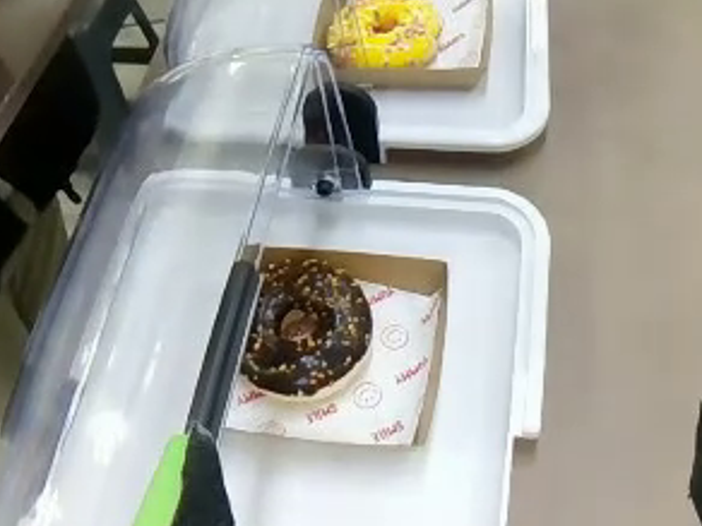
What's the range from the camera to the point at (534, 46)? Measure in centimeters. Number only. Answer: 66.3
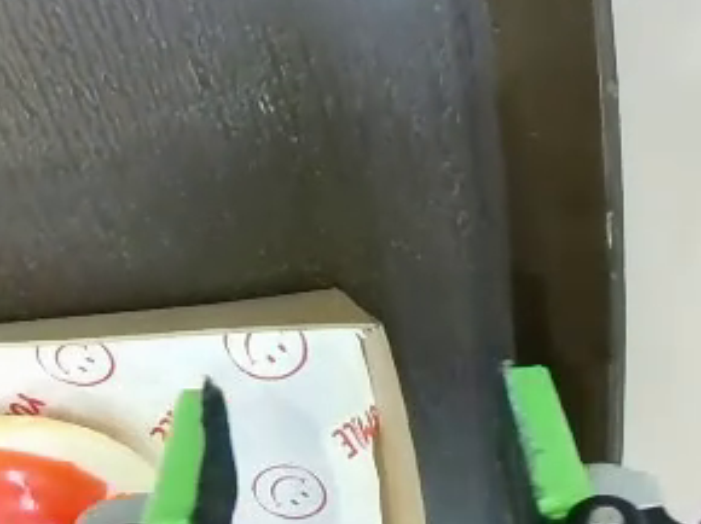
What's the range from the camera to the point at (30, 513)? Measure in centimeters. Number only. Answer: 16.3
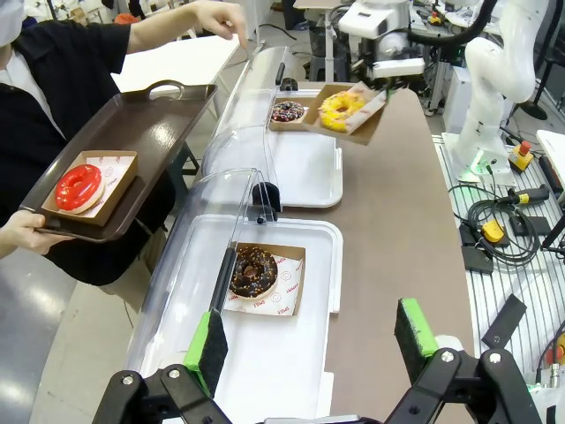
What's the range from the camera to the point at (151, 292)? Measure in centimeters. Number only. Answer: 51.7
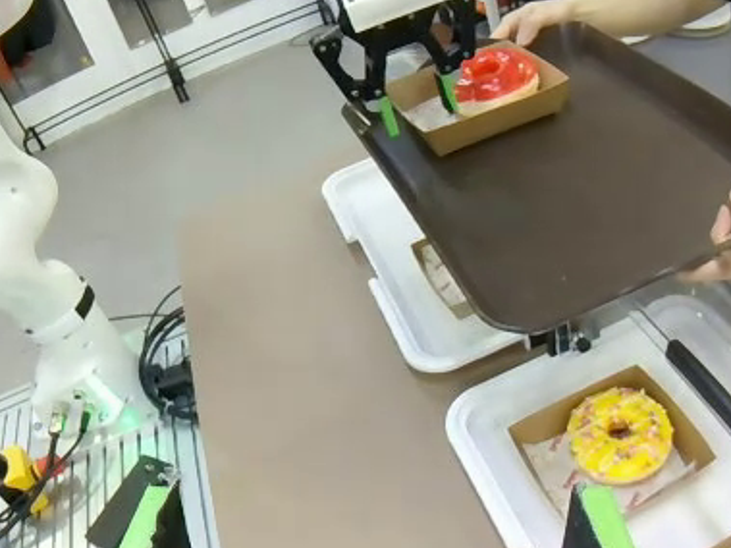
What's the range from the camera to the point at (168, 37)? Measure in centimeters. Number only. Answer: 380.1
